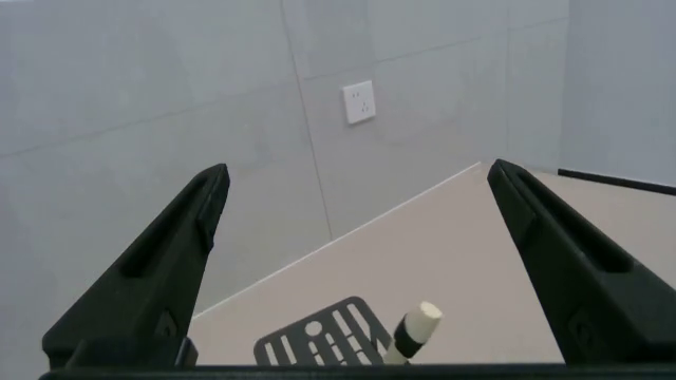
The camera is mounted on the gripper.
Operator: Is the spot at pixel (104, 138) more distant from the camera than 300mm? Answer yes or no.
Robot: yes
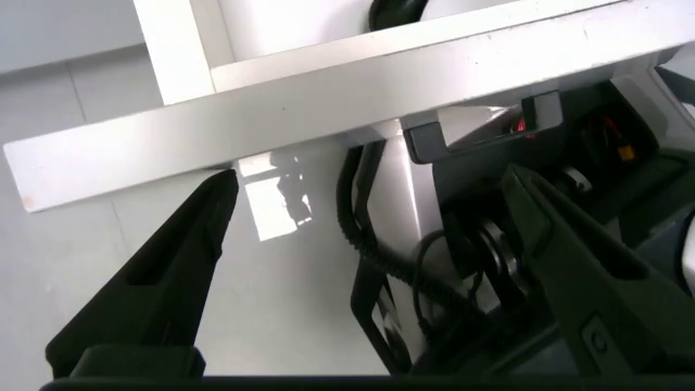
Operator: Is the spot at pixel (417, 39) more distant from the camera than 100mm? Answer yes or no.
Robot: yes
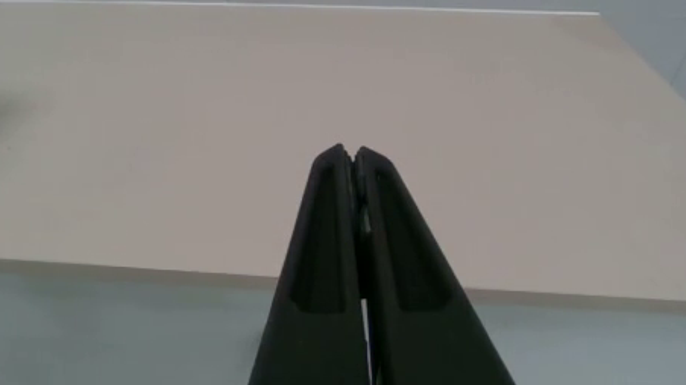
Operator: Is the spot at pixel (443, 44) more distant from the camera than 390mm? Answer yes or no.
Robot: yes
